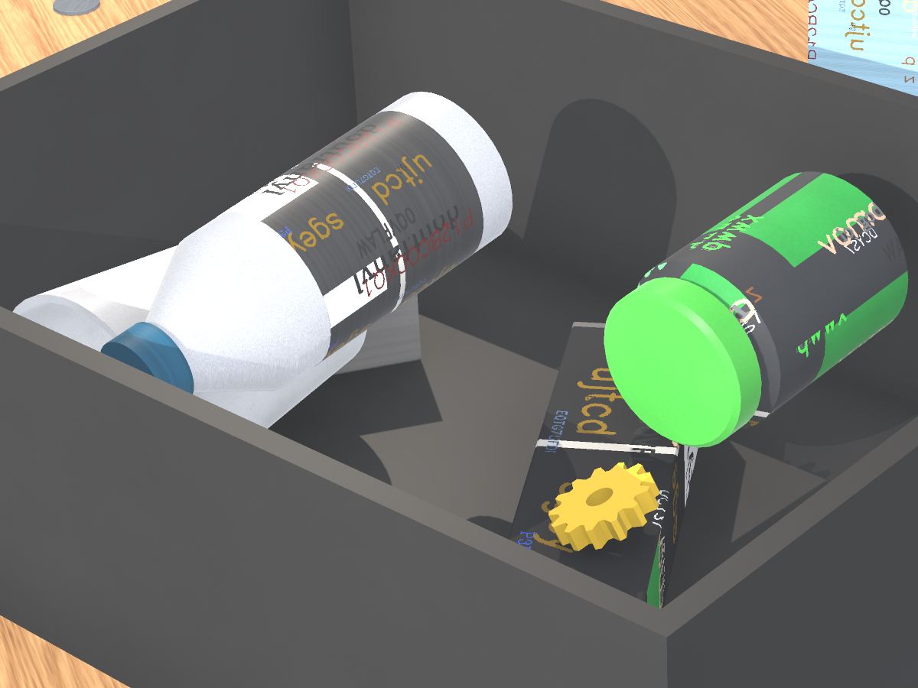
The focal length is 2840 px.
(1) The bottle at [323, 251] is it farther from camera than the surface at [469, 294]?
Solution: No
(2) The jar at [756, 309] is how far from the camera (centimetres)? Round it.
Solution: 92 centimetres
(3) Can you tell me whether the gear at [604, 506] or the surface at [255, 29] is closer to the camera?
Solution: The gear at [604, 506]
